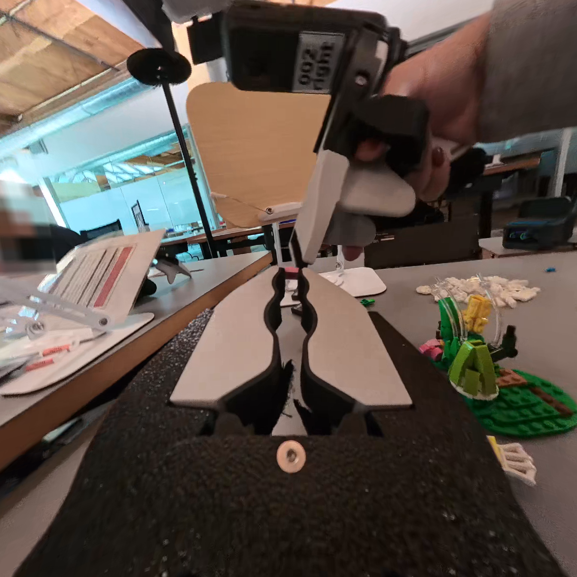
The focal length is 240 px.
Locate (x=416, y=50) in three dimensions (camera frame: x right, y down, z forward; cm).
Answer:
(155.7, -289.3, 294.1)

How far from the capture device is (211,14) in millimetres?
570

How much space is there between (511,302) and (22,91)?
22.326 feet

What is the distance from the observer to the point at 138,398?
64mm

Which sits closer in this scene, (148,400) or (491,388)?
(148,400)

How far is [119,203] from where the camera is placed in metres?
4.711

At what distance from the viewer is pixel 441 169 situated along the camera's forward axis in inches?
6.41

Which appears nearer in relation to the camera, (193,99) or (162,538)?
(162,538)

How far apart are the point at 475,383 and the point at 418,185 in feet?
0.464

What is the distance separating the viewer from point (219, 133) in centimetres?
38.5

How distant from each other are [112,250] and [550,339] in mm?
620

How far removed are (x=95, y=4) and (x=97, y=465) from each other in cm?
285.6

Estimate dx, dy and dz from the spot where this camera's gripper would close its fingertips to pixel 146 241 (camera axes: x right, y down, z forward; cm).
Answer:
(-24.6, -7.2, 27.6)

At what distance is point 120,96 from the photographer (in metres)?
3.254

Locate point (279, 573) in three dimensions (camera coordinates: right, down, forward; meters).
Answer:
(-0.001, 0.043, 0.036)

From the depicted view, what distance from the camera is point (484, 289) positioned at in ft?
1.118

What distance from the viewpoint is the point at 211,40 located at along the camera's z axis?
0.589 metres

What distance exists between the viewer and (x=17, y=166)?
490.7 cm

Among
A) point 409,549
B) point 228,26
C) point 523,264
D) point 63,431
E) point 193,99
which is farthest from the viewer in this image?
point 523,264

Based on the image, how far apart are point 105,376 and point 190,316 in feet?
0.479

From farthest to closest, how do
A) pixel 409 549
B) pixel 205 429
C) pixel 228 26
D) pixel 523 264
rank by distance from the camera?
1. pixel 523 264
2. pixel 228 26
3. pixel 205 429
4. pixel 409 549

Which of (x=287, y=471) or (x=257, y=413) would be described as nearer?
(x=287, y=471)

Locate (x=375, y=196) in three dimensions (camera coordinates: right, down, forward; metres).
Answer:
(0.047, -0.049, 0.130)

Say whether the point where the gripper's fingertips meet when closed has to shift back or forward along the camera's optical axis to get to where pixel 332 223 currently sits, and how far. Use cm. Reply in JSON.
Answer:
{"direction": "forward", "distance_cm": 2.5}

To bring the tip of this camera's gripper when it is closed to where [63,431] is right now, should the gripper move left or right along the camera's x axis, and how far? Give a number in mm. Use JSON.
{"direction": "left", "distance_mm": 228}

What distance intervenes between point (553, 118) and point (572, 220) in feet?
1.616

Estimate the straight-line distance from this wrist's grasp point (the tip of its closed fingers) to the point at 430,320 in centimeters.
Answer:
24.8
